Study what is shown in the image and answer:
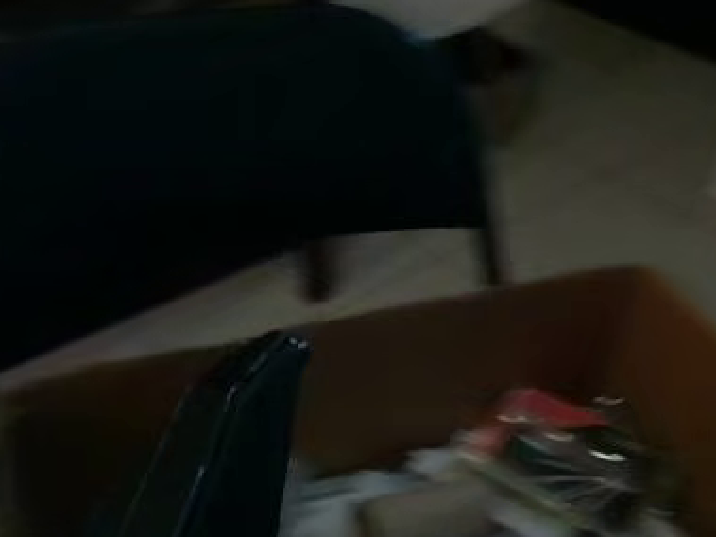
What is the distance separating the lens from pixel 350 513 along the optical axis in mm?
532

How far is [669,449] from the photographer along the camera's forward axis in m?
0.603

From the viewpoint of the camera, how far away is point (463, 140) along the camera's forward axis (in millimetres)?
654

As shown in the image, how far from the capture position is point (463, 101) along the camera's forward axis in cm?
65.4

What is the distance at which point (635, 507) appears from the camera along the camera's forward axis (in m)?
0.547

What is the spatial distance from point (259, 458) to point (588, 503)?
1.662 feet

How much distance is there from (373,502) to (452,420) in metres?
0.140

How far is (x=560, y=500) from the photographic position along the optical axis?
1.797ft

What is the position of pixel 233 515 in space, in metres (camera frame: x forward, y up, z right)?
(0.083, -0.025, -0.012)

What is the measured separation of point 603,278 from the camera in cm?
61.2

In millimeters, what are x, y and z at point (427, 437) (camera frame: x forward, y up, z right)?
(636, -137, 58)

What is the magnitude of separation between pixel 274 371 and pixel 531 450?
1.687 ft

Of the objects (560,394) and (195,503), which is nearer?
(195,503)

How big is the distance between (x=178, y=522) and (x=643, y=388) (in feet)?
2.013

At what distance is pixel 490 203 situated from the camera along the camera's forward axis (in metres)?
0.679

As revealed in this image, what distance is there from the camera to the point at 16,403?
0.497m

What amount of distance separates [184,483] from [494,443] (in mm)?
536

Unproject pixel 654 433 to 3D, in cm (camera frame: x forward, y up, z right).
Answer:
(61.6, -13.5, 24.1)

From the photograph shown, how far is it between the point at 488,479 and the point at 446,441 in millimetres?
83
